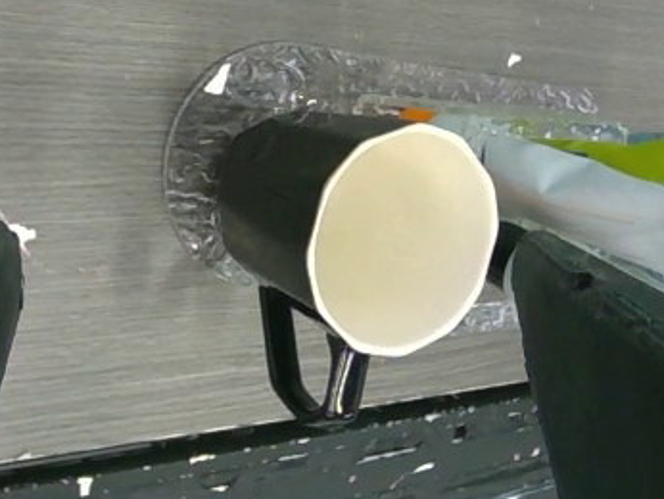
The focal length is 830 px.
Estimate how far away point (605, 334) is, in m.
0.11
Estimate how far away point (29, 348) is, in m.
0.35
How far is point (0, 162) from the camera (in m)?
0.34
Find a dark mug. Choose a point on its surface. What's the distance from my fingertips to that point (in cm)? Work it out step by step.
Where the fingertips would meet: pixel (263, 239), depth: about 14.9 cm
Dark mug: pixel (354, 192), depth: about 28.3 cm
Ahead = object depth - fingertip depth = 28.3 - 14.9 = 13.4 cm
Right of the fingertips: about 2.8 cm
Down from the fingertips: about 0.0 cm
Total distance = sqrt(ahead^2 + right^2 + down^2) = sqrt(13.4^2 + 2.8^2 + 0.0^2) = 13.7 cm
